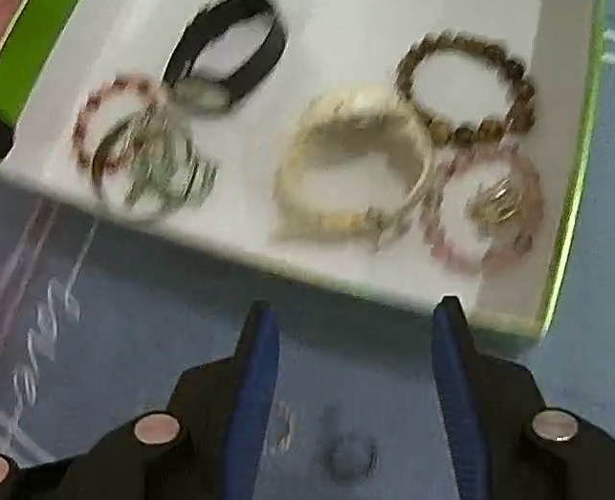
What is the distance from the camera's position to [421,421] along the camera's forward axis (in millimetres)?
237

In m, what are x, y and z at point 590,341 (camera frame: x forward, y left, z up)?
(0.226, -0.117, -0.041)

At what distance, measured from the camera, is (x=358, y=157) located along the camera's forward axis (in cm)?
27.3

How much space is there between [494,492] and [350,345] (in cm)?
18.2

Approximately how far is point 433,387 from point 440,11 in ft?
0.609

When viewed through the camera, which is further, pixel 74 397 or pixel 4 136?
pixel 74 397

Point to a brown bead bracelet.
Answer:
[470,85]

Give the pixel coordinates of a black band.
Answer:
(230, 46)

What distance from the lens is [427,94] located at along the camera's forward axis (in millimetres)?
272

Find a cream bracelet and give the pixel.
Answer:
(354, 166)

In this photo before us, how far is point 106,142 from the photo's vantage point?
0.312m

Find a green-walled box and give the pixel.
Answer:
[589, 79]

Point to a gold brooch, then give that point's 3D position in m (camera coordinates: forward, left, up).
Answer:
(488, 209), at (0.247, -0.078, 0.017)

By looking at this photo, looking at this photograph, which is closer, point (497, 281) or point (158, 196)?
point (497, 281)

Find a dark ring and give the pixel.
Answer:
(348, 452)

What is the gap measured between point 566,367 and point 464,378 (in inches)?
6.18

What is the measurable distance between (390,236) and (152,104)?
5.96 inches

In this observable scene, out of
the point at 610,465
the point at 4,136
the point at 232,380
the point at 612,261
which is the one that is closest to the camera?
the point at 610,465

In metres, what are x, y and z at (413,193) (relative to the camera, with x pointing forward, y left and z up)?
(0.236, -0.043, 0.023)

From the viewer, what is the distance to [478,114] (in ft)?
0.859

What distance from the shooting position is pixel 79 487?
0.073 meters

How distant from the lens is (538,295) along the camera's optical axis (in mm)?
231

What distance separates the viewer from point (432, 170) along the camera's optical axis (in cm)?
24.4
